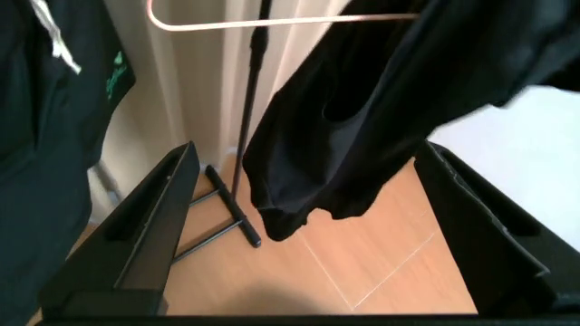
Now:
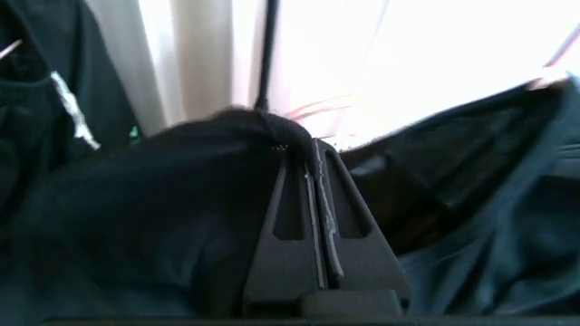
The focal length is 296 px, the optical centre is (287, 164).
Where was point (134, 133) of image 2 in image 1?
[119, 60]
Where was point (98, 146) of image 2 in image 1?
[79, 69]
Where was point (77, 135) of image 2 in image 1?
[55, 53]
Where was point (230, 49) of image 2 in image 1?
out of view
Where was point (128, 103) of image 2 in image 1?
[109, 24]
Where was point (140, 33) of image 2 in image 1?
out of view
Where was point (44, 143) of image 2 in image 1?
[16, 60]
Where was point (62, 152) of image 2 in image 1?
[39, 73]
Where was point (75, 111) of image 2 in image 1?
[51, 24]
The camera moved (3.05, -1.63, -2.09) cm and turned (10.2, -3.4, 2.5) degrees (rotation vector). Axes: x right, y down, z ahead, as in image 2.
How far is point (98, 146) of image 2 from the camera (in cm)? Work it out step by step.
Same point in image 1: (79, 69)
Lens distortion: small
Without the rotation = (79, 69) rotated by (-10.2, 3.4, -2.5) degrees = (109, 135)
Shift in x = 109 - 98 = 11 px
Pixels from centre = 109 - 287 = -178 px
Depth = (focal length * move right - pixels from centre * move ahead) / shift = (296 * 3.05 - (-178) * (-2.09)) / 11 = (902.8 - 372.02) / 11 = 530.78 / 11 = 48.3 cm
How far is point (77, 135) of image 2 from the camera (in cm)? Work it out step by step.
Same point in image 1: (55, 53)
Lens distortion: small
Without the rotation = (55, 53) rotated by (-10.2, 3.4, -2.5) degrees = (88, 122)
Shift in y = 122 - 135 = -13 px
Pixels from centre = 122 - 164 = -42 px
Depth = (focal length * move down - pixels from centre * move ahead) / shift = (296 * (-1.63) - (-42) * (-2.09)) / (-13) = (-482.48 - 87.78) / (-13) = -570.26 / (-13) = 43.9 cm
